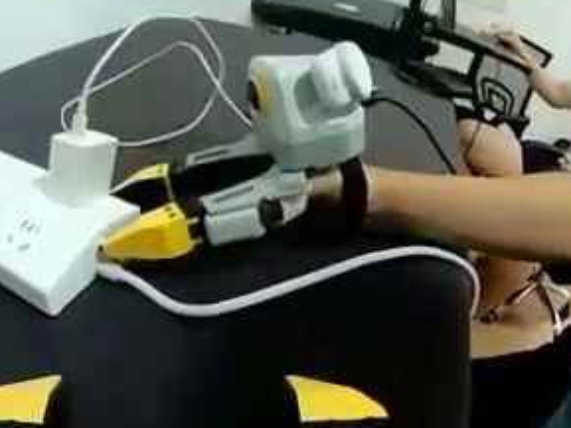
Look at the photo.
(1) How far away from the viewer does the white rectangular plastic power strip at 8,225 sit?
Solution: It's 22.6cm away.
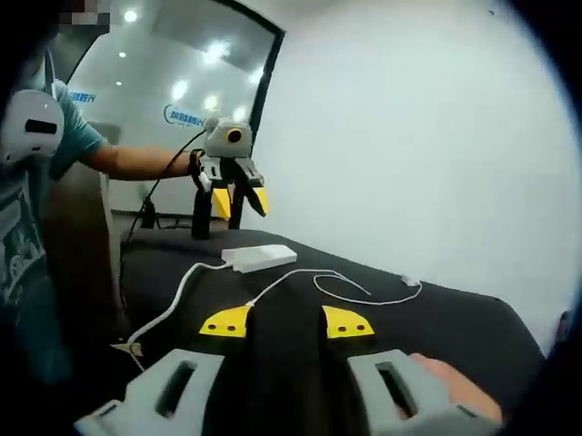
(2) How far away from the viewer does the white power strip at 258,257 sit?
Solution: It's 48.0cm away.
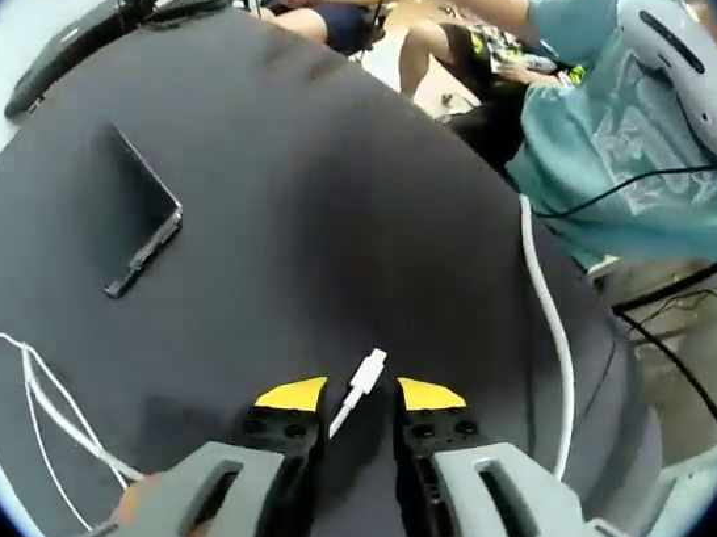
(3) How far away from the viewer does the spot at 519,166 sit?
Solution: It's 39.6cm away.
